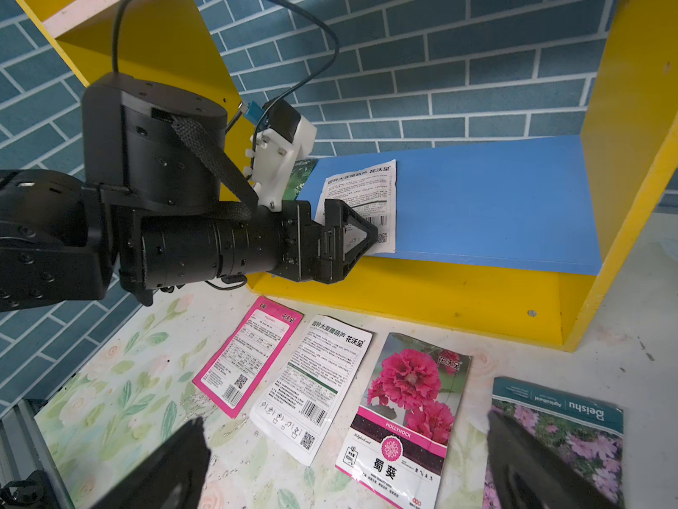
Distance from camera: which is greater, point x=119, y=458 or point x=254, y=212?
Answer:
point x=119, y=458
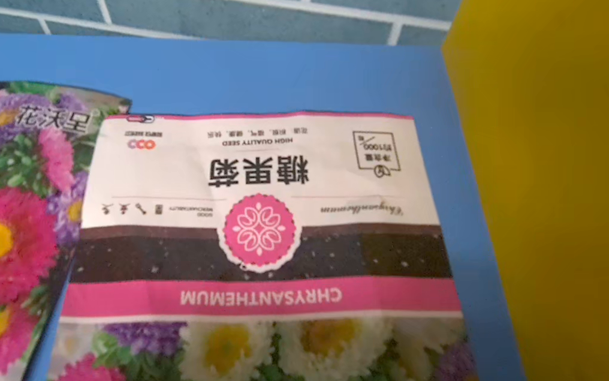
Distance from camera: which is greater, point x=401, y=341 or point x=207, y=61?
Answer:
point x=207, y=61
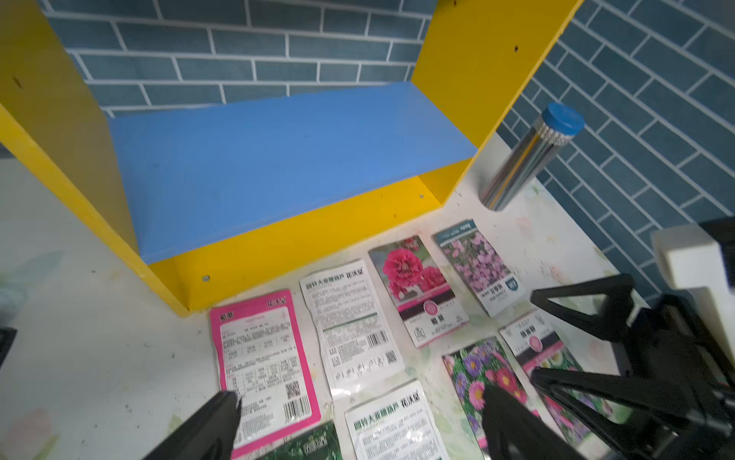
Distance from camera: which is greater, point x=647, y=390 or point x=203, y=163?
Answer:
point x=203, y=163
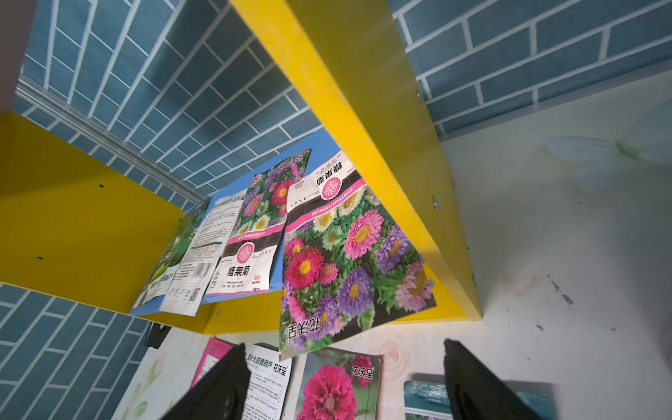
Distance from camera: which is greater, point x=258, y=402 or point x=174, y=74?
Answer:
point x=174, y=74
